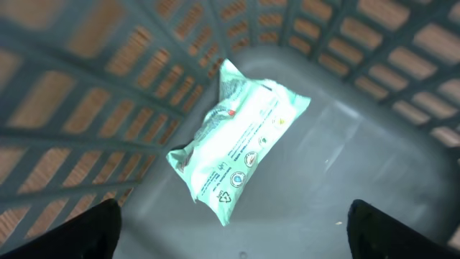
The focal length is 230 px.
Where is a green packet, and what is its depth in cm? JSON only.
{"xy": [257, 108], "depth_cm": 19.4}
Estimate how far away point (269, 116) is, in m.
0.19
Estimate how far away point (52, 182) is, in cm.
12.6
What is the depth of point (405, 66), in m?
0.14
